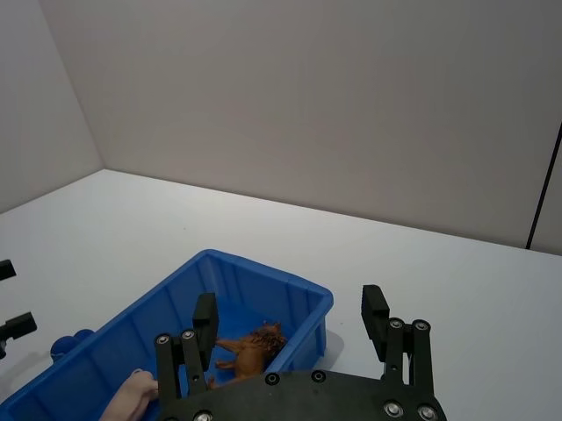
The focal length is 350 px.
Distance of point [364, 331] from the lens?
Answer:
From the lens, point [364, 331] is about 37.6 centimeters away.
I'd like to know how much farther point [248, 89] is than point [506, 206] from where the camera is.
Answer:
The offset in depth of point [248, 89] relative to point [506, 206] is 13.1 centimeters.
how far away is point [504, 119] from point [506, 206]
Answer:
distance from point [506, 206] to point [504, 119] is roughly 11.5 centimeters
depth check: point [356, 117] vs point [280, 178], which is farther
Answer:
Checking point [356, 117] against point [280, 178], the farther from the camera turns out to be point [280, 178].
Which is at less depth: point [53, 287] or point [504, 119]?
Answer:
Of point [53, 287] and point [504, 119], the one in front from the camera's view is point [504, 119].
